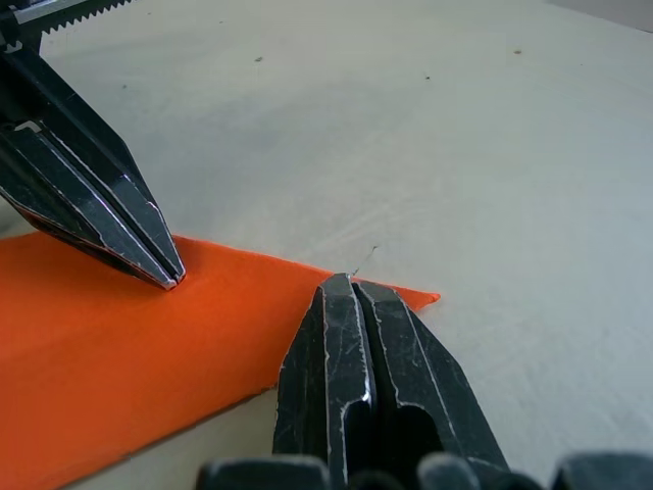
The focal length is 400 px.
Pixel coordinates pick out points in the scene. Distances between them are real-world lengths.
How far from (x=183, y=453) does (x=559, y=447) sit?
80mm

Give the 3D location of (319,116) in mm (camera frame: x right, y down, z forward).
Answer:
(-3, -53, 171)

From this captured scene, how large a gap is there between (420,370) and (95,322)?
0.088 m

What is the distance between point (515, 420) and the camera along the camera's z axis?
8.7 centimetres

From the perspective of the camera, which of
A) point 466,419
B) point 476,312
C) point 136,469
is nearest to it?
point 466,419

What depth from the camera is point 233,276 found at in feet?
0.371

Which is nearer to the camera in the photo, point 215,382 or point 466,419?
point 466,419

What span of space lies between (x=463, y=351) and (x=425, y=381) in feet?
0.137

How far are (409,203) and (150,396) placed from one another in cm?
9.4

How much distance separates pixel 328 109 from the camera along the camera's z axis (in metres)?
0.175

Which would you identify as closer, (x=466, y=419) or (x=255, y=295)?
(x=466, y=419)

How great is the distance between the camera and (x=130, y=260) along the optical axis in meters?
0.102

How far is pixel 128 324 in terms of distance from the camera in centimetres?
10.5

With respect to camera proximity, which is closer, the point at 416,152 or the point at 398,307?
the point at 398,307

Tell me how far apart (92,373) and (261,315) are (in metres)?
0.043

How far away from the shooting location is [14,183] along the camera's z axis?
98mm

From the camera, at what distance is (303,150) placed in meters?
0.156

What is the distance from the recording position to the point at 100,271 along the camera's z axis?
4.68 inches

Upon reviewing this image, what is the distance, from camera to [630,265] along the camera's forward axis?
0.112 meters

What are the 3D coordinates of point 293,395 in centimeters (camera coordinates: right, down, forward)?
(-0.5, 2.4, 6.3)

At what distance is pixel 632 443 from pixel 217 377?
0.091 meters

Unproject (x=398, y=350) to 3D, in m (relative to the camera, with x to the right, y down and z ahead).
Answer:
(0.012, 0.018, 0.066)

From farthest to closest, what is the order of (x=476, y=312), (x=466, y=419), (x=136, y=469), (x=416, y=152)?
(x=416, y=152) → (x=476, y=312) → (x=136, y=469) → (x=466, y=419)
